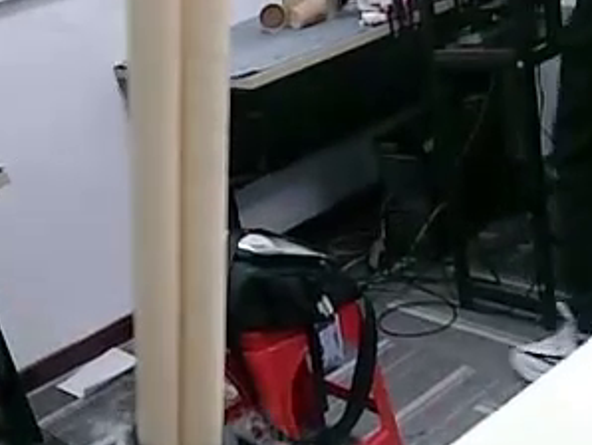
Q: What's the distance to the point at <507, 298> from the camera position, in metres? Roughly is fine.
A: 2.2 meters.
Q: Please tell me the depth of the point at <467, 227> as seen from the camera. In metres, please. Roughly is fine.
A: 2.4 meters.
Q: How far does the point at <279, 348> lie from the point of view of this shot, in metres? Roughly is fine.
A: 1.5 meters.
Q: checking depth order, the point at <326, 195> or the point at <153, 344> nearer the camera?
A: The point at <153, 344>.
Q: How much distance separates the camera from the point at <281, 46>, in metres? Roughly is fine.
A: 2.2 meters.
